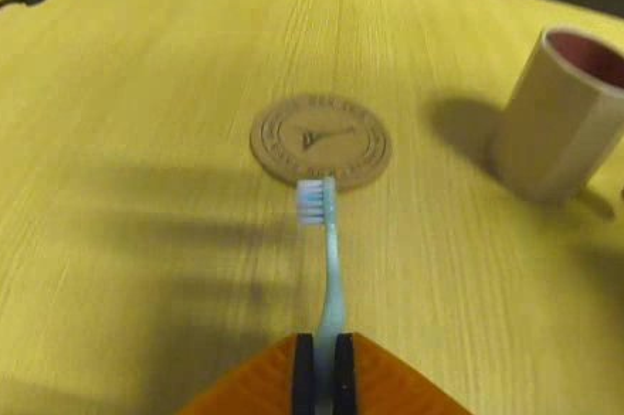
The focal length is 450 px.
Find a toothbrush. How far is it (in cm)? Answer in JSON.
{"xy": [314, 194], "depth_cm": 17.4}
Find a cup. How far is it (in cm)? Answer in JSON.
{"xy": [573, 114], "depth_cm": 21.6}
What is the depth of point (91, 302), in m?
0.178
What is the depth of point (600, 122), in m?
0.212
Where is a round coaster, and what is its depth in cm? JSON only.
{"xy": [321, 135], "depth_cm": 29.4}
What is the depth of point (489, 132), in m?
0.323
